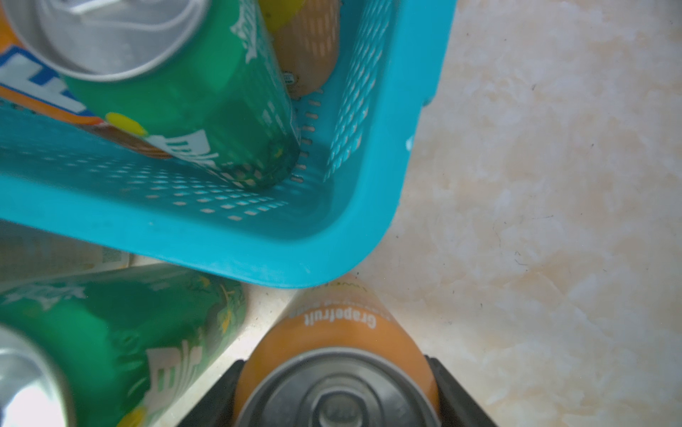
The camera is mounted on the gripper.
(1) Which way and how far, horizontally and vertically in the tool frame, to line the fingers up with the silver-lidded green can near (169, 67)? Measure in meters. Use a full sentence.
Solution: To center the silver-lidded green can near (169, 67) on the tool axis, the gripper moves 0.044 meters to the left and 0.094 meters up.
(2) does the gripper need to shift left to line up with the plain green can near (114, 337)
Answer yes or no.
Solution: Yes
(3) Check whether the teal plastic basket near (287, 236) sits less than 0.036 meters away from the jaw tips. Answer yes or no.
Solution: No
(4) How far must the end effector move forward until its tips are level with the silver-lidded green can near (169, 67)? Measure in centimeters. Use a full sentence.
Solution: Projected onto the approach axis, the distance from the fingertips to the silver-lidded green can near (169, 67) comes to 0.9 centimeters.
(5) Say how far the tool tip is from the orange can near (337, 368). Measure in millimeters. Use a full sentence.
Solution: The orange can near (337, 368) is located 33 millimeters from the end effector's fingertips.
